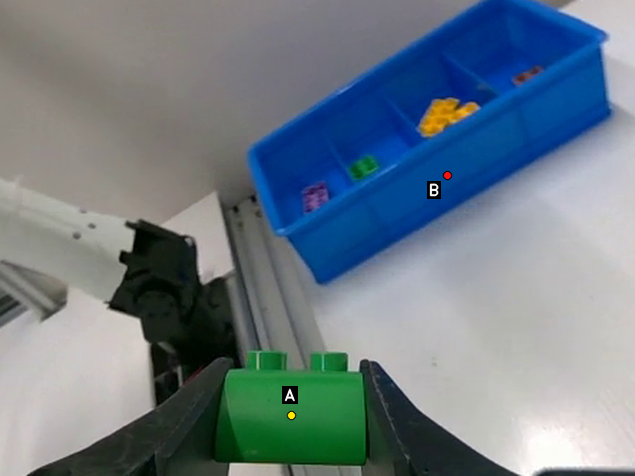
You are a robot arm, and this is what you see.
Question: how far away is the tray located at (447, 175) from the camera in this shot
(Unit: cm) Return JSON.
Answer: {"answer_cm": 53.5}

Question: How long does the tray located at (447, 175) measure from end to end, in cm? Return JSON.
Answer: {"answer_cm": 34.3}

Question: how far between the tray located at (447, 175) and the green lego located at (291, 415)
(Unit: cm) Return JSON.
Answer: {"answer_cm": 45.9}

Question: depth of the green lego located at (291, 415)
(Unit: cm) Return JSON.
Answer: {"answer_cm": 11.9}

